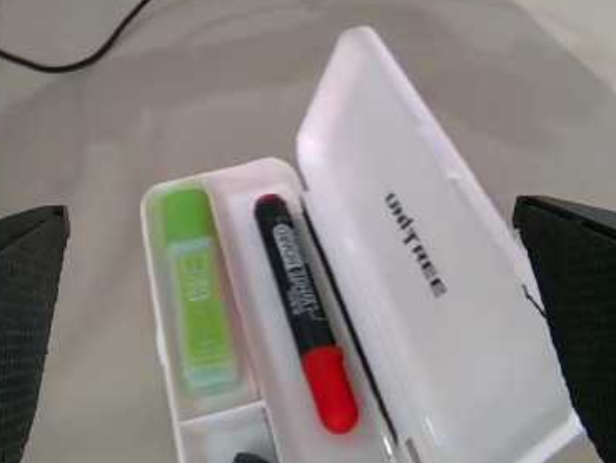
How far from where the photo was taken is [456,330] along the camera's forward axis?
0.262 m

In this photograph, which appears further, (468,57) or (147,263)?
(468,57)

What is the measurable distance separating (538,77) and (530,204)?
1.200 ft

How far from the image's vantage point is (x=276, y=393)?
0.303 meters

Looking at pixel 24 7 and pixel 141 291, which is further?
pixel 24 7

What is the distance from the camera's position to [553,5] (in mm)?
490

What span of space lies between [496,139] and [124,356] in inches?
9.75

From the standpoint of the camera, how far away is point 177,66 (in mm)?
450

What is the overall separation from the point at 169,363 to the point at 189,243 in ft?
0.207

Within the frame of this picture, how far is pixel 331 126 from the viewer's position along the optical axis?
341mm

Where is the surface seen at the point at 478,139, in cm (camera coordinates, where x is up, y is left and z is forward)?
(5.6, -10.2, 40.4)

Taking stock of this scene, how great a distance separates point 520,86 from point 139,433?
312 mm

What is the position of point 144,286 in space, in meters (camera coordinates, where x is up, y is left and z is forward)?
(-0.029, 0.085, 0.341)

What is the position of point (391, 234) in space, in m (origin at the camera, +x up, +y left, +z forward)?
(-0.001, -0.036, 0.298)

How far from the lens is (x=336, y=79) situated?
1.072ft

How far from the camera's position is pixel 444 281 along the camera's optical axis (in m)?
0.264

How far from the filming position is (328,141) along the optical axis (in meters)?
0.346

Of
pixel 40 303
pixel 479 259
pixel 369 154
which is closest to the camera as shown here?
pixel 40 303

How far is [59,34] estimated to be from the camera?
0.481m

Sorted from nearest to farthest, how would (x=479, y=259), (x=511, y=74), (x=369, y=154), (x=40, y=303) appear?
(x=40, y=303)
(x=479, y=259)
(x=369, y=154)
(x=511, y=74)

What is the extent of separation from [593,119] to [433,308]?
209 mm

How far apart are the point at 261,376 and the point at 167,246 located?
8.6 centimetres

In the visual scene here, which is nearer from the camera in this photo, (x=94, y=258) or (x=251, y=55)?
(x=94, y=258)
